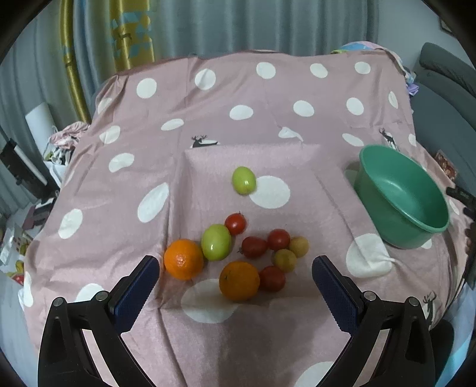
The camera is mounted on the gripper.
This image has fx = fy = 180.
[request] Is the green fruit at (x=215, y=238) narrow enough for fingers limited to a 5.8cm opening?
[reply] yes
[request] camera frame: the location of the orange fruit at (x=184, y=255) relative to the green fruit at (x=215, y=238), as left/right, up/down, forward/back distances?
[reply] 3.2cm left / 1.5cm down / 2.2cm back
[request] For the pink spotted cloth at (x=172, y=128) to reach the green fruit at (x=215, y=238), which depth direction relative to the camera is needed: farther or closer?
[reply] closer
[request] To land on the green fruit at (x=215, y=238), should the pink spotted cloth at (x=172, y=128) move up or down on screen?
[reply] down
